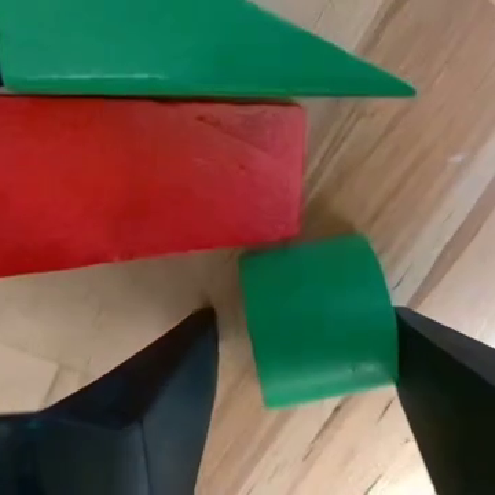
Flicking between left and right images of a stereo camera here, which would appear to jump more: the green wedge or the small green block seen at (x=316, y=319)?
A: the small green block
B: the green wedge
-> B
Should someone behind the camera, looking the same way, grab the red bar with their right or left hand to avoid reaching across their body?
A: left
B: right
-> A
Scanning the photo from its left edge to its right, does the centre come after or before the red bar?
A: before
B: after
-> B
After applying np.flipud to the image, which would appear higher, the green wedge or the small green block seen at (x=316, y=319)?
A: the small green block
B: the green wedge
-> A
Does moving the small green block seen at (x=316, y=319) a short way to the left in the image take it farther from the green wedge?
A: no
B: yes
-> A
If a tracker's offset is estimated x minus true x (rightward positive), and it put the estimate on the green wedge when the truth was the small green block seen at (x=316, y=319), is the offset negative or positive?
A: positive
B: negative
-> B
